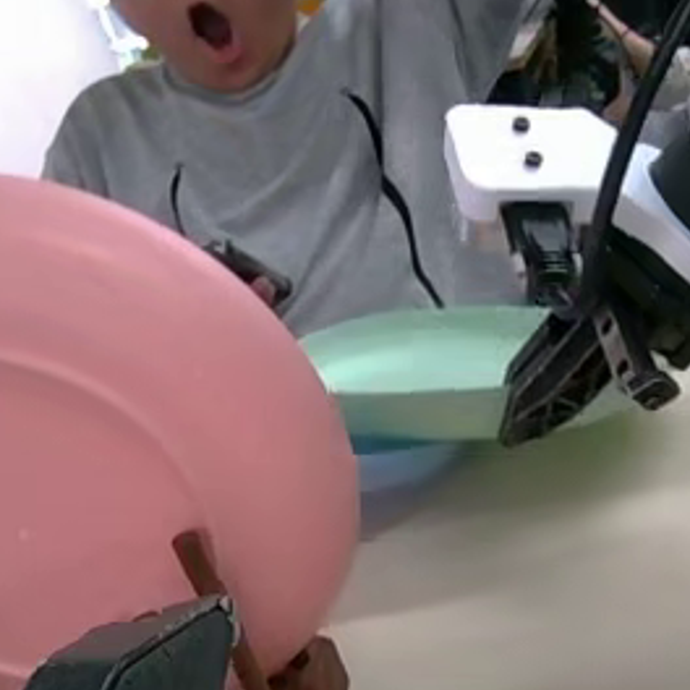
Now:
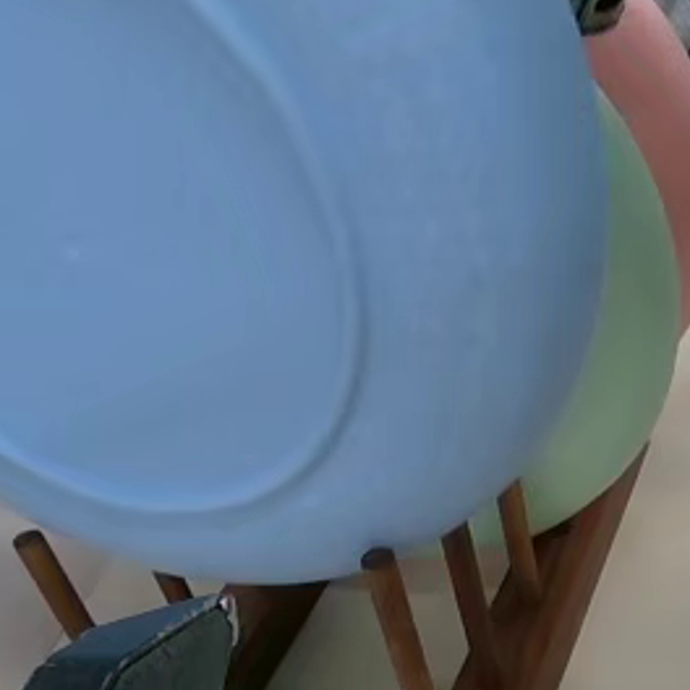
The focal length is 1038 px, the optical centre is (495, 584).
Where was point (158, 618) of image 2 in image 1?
on the gripper
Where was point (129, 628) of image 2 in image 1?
on the gripper
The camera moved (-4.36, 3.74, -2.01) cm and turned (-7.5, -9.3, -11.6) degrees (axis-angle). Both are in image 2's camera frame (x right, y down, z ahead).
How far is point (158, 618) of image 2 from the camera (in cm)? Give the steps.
Same point in image 1: it moves with the camera, so can't triangulate
Estimated depth ≈ 9.2 cm
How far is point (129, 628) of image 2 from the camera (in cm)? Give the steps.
Same point in image 1: it moves with the camera, so can't triangulate
Estimated depth ≈ 8.9 cm
